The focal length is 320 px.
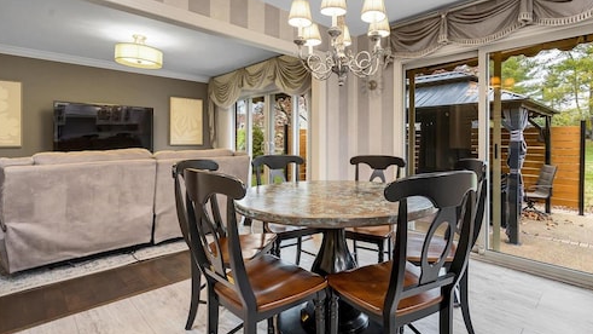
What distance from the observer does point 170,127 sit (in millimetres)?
6417

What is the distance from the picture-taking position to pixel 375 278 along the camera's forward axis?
140 cm

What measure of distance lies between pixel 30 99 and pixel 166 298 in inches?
179

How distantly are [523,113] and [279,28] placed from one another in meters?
2.43

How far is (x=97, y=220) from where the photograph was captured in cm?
301

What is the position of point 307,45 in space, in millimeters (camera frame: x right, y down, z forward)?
(81, -822, 2146)

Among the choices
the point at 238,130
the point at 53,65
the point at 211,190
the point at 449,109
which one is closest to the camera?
the point at 211,190

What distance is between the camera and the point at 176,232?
3.50m

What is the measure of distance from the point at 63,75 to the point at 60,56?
0.29m

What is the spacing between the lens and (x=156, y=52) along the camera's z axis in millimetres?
4000

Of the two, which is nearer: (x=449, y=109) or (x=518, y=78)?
(x=518, y=78)

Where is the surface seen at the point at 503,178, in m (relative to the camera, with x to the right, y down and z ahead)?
(1.95, 0.11, 2.87)

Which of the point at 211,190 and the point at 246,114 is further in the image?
the point at 246,114

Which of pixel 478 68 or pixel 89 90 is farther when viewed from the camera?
pixel 89 90

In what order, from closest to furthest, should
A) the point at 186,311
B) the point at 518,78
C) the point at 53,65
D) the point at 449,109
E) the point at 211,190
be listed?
1. the point at 211,190
2. the point at 186,311
3. the point at 518,78
4. the point at 449,109
5. the point at 53,65

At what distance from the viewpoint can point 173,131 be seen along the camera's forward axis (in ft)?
21.1

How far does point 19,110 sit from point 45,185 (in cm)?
313

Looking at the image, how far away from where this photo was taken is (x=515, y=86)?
2.73m

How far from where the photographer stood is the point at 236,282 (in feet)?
3.82

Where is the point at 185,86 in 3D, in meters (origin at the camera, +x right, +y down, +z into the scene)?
(-2.19, -1.62, 6.58)

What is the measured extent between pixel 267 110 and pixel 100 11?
9.07ft

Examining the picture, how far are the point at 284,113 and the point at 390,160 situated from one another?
3181mm

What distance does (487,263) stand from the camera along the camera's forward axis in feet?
9.12
